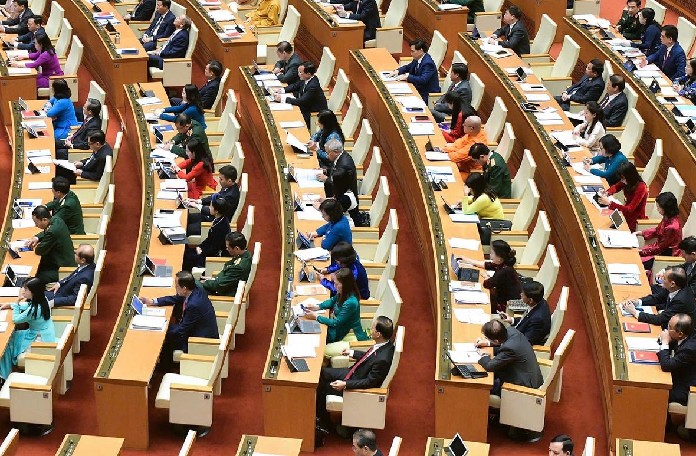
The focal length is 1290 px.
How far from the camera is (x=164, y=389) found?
9784 mm

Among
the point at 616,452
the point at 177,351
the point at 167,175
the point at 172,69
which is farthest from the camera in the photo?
the point at 172,69

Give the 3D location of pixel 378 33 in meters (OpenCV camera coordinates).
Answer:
(0.38, -2.44, 16.14)

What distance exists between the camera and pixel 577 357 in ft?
36.0

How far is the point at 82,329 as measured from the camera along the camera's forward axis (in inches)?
425

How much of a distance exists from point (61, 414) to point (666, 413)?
4619mm

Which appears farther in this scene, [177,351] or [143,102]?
[143,102]

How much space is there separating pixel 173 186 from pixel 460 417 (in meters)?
4.15

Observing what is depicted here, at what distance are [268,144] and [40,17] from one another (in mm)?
4867

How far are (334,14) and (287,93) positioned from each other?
6.90 ft

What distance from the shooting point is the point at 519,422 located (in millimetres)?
9645

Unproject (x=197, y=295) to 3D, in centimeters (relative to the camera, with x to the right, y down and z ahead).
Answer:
(-119, 54, 1016)

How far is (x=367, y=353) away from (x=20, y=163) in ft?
16.5

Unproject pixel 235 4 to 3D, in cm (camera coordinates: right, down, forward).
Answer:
(-147, -293, 1672)

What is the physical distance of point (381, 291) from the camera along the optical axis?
10.5 metres

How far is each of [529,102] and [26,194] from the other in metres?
5.29

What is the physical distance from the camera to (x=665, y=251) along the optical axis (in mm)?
11295

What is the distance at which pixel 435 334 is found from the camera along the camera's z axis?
1125 centimetres

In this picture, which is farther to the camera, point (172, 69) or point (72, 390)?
point (172, 69)

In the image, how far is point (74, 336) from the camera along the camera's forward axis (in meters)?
10.5

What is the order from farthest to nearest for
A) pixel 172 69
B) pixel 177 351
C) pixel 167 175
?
1. pixel 172 69
2. pixel 167 175
3. pixel 177 351

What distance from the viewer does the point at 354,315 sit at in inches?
402

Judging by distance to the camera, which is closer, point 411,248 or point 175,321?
point 175,321
